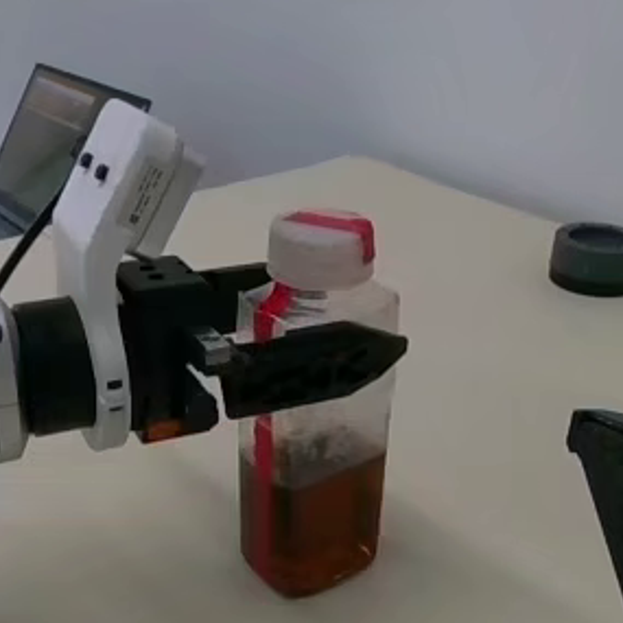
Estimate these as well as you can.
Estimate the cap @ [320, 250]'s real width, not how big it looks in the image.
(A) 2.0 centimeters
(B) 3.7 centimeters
B
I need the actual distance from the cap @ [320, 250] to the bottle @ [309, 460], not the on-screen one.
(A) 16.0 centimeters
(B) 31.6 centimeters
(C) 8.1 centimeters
C
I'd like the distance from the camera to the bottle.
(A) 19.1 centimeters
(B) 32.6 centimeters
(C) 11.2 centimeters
B
